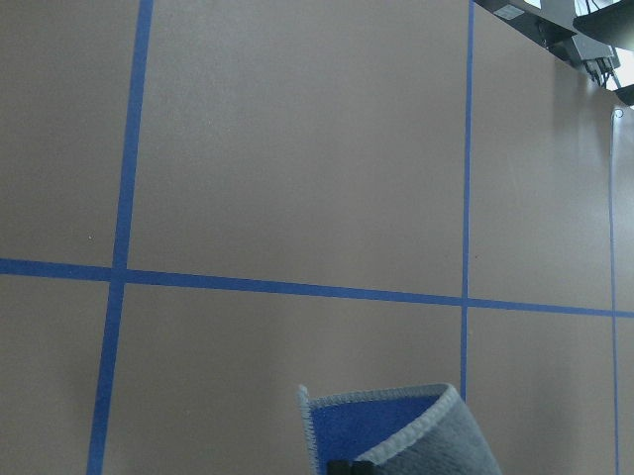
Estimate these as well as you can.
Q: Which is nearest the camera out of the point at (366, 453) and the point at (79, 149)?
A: the point at (366, 453)
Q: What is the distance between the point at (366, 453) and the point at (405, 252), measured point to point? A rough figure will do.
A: 351 mm
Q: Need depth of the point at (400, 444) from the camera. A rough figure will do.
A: 171 mm
